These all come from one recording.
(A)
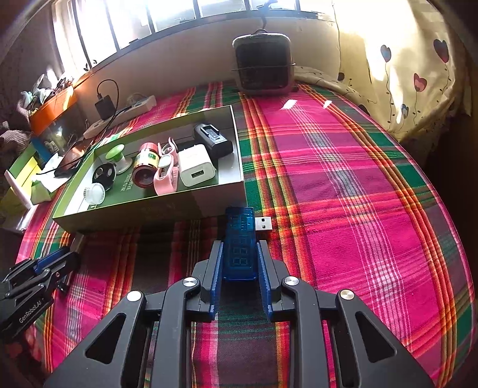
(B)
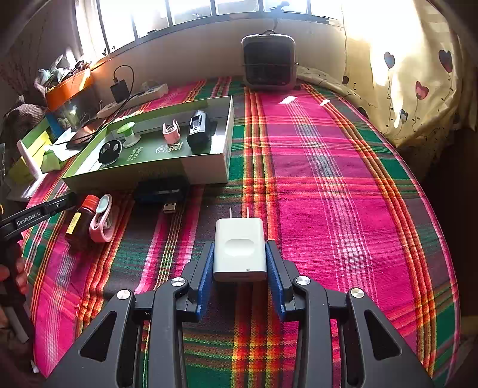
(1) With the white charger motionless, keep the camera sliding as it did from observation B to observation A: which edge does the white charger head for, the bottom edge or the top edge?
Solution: the top edge
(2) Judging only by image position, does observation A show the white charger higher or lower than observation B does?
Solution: higher
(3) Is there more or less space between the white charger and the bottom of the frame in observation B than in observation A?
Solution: less
